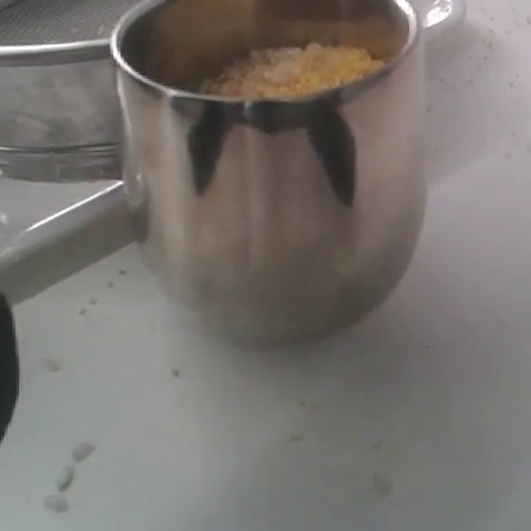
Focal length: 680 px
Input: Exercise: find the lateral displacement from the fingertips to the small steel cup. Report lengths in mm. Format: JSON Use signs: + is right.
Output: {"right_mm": -3}
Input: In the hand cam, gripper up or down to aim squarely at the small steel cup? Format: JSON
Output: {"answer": "up"}
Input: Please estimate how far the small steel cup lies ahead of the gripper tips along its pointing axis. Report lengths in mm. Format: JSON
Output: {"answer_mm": 26}
